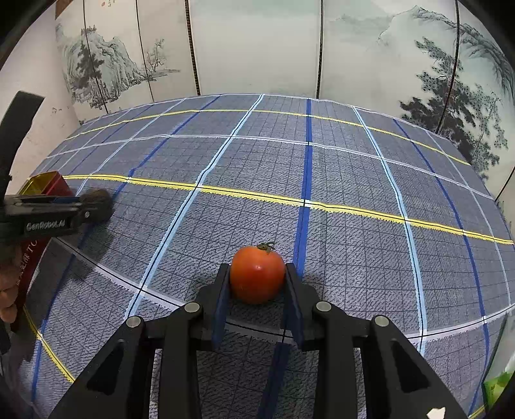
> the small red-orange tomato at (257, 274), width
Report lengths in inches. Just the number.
1.2
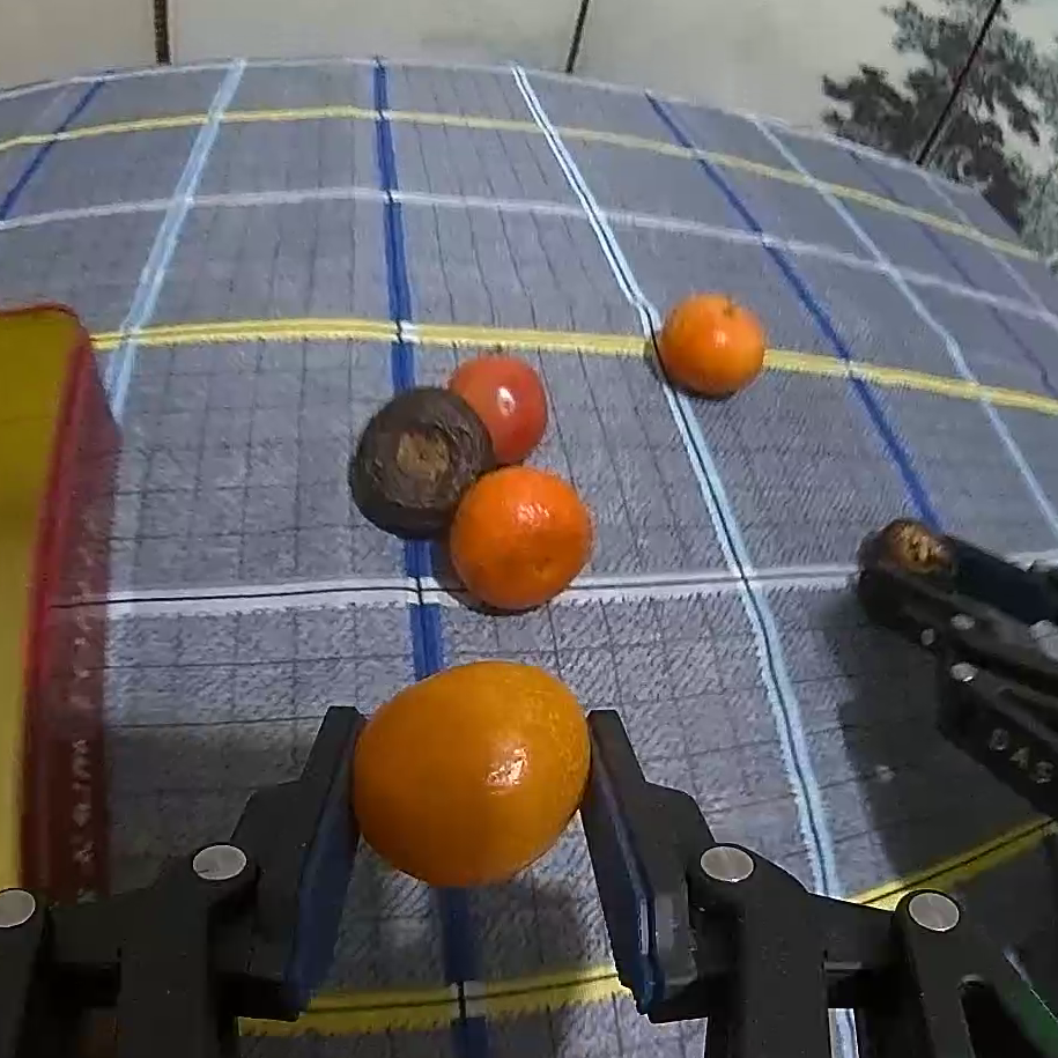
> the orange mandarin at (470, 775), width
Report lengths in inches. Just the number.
1.4
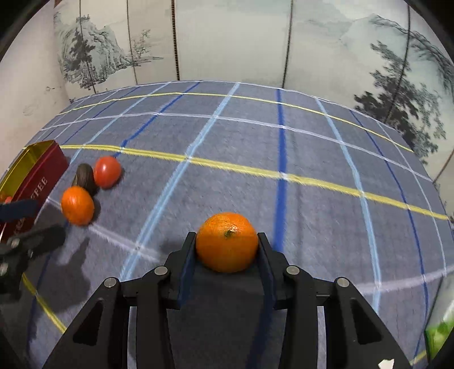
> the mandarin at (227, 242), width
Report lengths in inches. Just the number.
1.5
